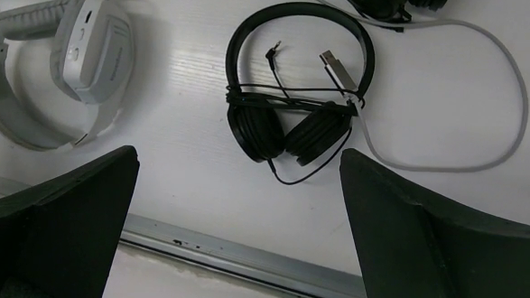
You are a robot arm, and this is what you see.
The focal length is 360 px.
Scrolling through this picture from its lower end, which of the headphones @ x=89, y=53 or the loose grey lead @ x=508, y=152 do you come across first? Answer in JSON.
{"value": "the loose grey lead"}
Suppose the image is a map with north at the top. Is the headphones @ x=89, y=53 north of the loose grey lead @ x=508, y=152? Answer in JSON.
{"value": "yes"}
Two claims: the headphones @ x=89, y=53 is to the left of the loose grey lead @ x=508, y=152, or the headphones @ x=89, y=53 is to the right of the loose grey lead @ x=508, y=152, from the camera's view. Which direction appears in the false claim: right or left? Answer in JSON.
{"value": "right"}
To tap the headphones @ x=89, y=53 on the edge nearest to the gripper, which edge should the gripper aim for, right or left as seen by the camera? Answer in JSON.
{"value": "right"}
